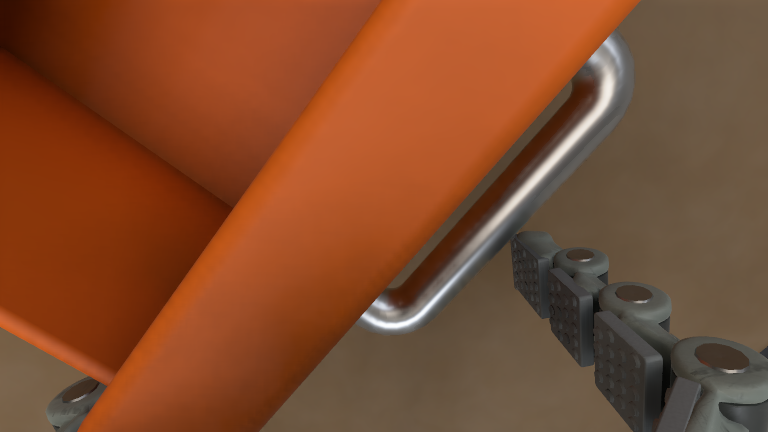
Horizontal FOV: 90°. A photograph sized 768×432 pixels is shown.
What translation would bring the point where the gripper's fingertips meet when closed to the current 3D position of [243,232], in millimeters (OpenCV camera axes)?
(-16, -25, -84)

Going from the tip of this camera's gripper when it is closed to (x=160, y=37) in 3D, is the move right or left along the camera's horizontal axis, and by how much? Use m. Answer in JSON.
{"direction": "left", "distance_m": 0.083}

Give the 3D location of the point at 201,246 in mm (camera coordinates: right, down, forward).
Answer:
(-66, 11, 140)

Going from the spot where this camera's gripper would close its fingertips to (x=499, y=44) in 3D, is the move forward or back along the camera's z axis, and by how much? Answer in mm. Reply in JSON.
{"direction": "back", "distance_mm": 92}

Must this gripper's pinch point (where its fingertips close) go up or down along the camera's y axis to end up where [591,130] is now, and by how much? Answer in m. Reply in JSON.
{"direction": "up", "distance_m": 0.052}

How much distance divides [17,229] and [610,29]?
134 millimetres

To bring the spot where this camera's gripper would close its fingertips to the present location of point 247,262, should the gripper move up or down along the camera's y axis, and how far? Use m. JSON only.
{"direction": "up", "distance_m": 0.020}

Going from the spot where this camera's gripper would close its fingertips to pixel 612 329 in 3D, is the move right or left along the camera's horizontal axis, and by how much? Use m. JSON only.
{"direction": "right", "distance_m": 0.058}

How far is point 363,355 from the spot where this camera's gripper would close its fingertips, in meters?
0.093

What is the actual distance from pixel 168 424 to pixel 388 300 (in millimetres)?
69

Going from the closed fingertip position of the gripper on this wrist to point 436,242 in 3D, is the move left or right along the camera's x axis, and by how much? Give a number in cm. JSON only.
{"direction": "right", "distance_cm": 3.5}

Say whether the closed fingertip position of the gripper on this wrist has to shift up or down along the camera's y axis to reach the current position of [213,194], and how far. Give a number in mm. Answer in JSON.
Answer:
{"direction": "up", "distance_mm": 38}

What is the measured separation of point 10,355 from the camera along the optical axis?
0.222 meters

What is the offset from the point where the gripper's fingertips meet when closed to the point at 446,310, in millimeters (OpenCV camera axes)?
(42, 25, 68)

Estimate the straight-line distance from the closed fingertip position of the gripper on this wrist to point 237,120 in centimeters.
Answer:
9.1

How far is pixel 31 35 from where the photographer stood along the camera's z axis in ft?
0.511

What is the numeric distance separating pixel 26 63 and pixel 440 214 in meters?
0.193

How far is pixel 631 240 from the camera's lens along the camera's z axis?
0.203m

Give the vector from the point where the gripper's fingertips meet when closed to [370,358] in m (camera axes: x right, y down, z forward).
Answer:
(-0.001, 0.055, 0.077)

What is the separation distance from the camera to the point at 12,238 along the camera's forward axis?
93 mm
